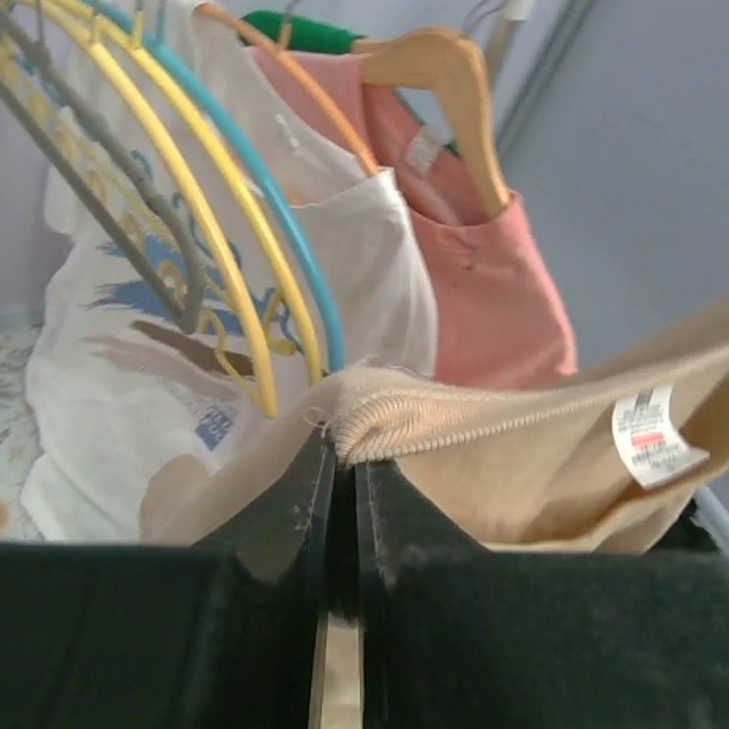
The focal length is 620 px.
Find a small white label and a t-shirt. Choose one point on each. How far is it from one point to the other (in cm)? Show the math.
Small white label: at (425, 145), depth ~ 52.2 cm
T-shirt: at (505, 335), depth ~ 53.0 cm
Gap in the image plane ~ 17.6 cm
Depth gap = 53.0 - 52.2 = 0.8 cm
Distance = sqrt(gap in the image plane**2 + depth gap**2) = sqrt(17.6**2 + 0.8**2) = 17.6 cm
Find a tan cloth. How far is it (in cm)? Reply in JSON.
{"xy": [453, 437], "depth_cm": 13.1}
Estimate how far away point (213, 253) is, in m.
0.346
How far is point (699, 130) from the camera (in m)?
0.719
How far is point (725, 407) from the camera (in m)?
0.212
